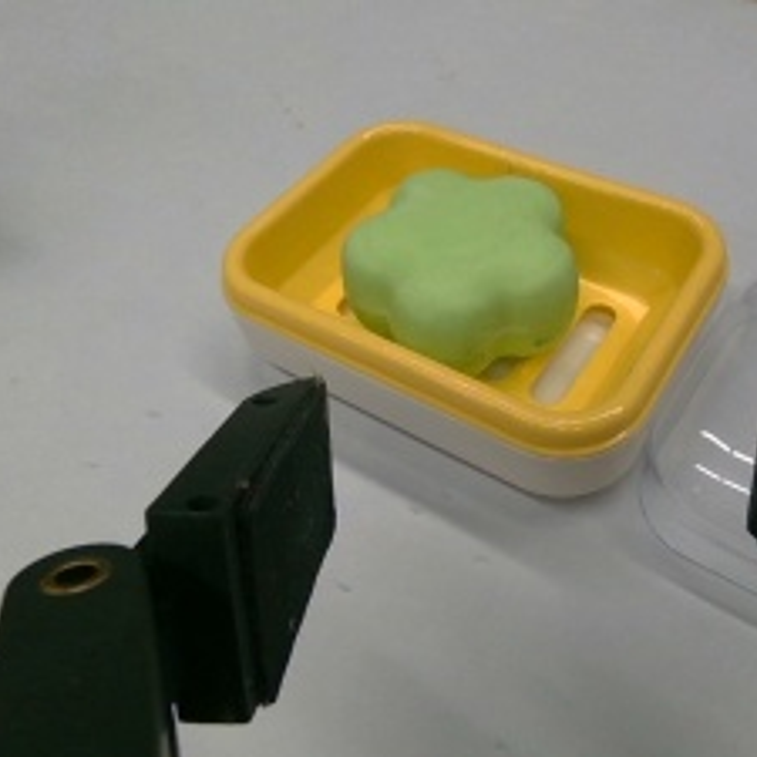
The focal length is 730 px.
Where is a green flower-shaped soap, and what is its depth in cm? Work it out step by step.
Location: (459, 260)
Edges: (344, 270), (573, 270)
Size in the image = 573 − 344 = 229 px
Actual size ≈ 6.1 cm
Distance = focal length × actual size / size in the image = 730 × 6.1 / 229 = 19.4 cm
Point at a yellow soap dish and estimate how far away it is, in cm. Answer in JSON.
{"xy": [543, 418], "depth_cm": 16.9}
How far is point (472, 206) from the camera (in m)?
0.20
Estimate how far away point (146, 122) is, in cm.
32.4
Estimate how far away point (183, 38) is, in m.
0.37
